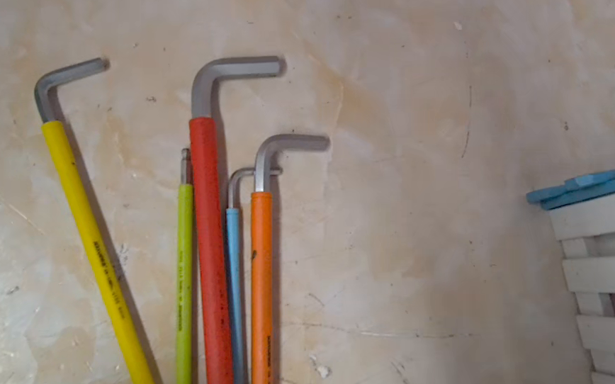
estimated depth of pixel 437,193	29.5cm
range to pixel 115,232	26.1cm
camera-to-pixel 268,326 distance	25.5cm
viewer distance to pixel 493,89	31.6cm
depth to pixel 571,86	32.8cm
range pixel 493,89 to pixel 268,326	20.6cm
